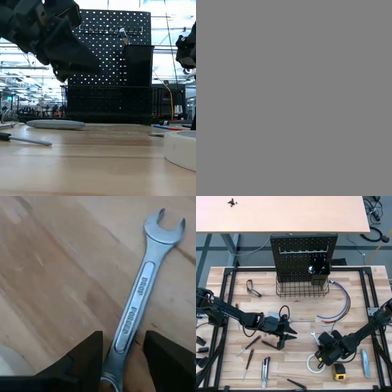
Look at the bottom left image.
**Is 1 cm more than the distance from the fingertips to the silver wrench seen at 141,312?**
no

